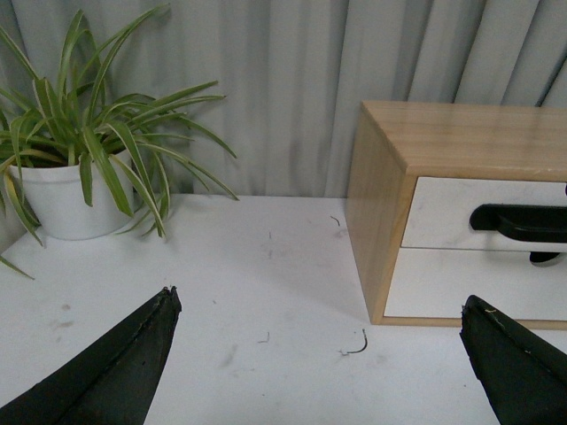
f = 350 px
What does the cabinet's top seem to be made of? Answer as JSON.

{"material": "wood"}

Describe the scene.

A leafy potted plant stands at the left of a white surface, and a cabinet with white drawer fronts stands at the right. A grey curtain hangs behind them, and a black object sticks out at the cabinet's front. Two dark gripper fingers reach in from the bottom corners.

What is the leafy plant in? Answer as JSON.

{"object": "leafy plant", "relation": "in", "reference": "white pot"}

distance from the drawer near (443, 212) to the spot at pixel (110, 197) (mm)? Just the number.

470

Please report the distance between the lens and the drawer near (443, 212). Give it in mm. Just the number.

342

what depth is the spot at pixel (400, 242) at
Give it in mm. Just the number.

359

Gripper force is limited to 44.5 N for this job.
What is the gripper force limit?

44.5 N

